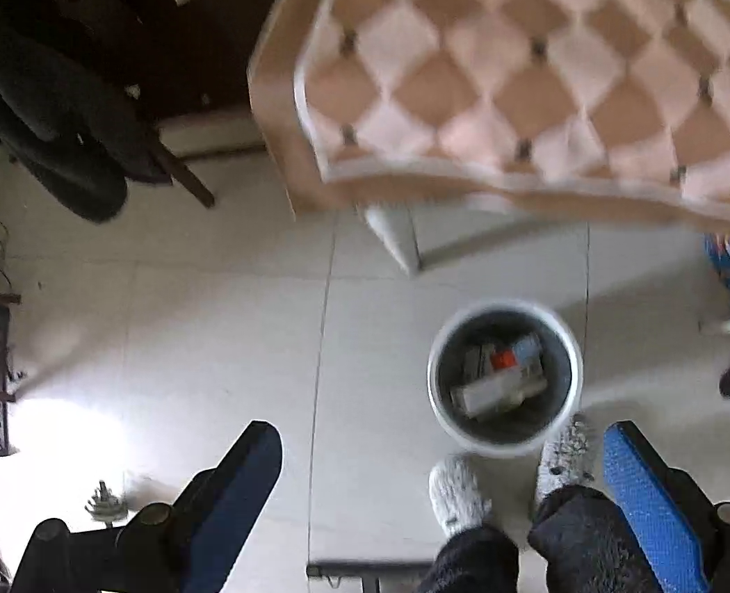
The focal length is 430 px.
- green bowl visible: 0.
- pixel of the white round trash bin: [563, 407]
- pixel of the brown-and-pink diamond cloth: [573, 71]
